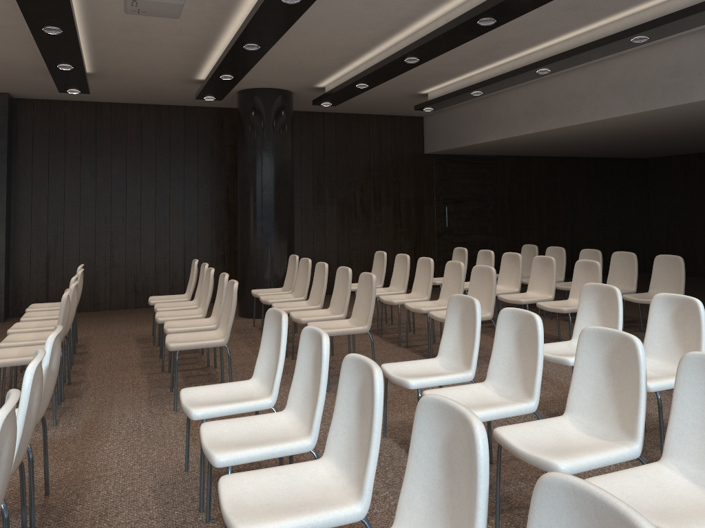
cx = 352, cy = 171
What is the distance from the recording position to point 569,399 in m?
2.84

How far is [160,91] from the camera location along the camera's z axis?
8489 millimetres

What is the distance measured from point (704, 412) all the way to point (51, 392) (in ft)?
9.29

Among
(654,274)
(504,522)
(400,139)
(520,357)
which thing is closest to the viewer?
(504,522)

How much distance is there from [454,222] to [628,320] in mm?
4124

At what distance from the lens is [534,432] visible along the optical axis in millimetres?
2656

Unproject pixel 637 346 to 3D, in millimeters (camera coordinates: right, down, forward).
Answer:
(1203, 744, 2550)

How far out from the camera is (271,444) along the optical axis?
254 centimetres

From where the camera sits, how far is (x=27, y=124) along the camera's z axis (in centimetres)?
880

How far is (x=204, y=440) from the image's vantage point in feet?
8.63

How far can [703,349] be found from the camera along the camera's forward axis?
3.49m

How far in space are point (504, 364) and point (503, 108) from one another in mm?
6058

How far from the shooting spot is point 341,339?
6.74 meters

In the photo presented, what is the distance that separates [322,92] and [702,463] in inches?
280

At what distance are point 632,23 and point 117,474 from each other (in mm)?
5254

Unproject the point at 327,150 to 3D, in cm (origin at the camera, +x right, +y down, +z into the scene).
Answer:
(-44, -35, 1047)

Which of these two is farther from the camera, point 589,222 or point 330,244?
point 589,222

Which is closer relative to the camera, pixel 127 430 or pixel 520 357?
pixel 520 357

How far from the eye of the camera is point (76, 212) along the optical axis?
8.96 m

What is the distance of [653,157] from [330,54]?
9308 mm

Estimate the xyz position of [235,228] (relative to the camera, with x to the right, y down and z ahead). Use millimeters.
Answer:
(-1896, 938, 9805)

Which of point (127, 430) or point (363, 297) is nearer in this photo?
point (127, 430)

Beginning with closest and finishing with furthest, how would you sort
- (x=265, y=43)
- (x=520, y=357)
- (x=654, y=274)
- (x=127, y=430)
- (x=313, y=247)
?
1. (x=520, y=357)
2. (x=127, y=430)
3. (x=265, y=43)
4. (x=654, y=274)
5. (x=313, y=247)
